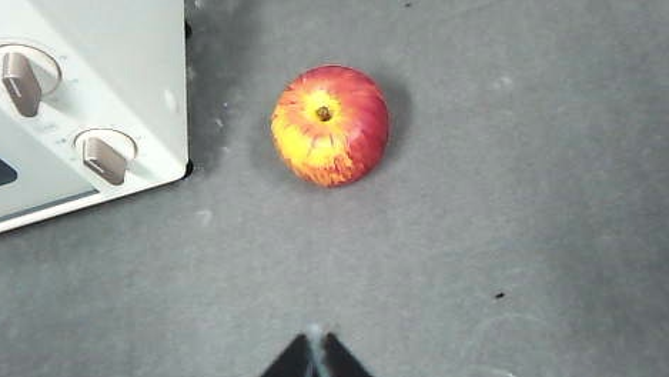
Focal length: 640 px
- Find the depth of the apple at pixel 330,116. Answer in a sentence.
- It's roughly 39.3 centimeters from the lens.
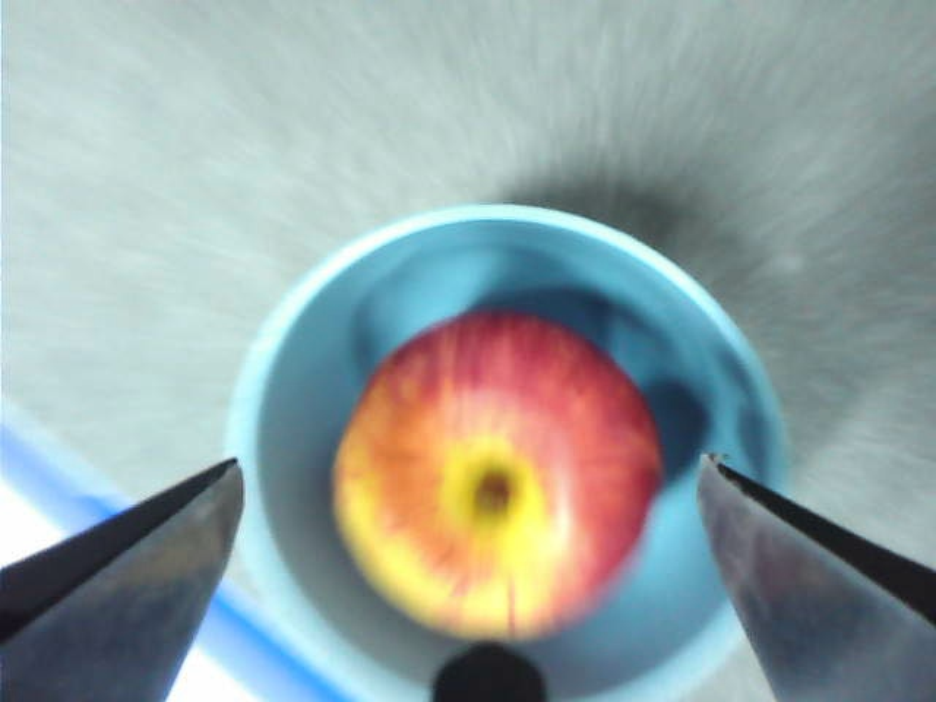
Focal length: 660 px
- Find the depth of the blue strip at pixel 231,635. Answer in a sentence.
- It's roughly 23.4 centimeters from the lens.
